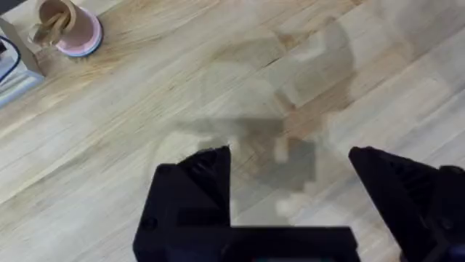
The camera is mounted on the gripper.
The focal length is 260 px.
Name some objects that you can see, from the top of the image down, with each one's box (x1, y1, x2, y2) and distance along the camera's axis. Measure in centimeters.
brown cup: [36, 0, 94, 47], 40.0 cm
pink round coaster: [56, 8, 102, 57], 43.1 cm

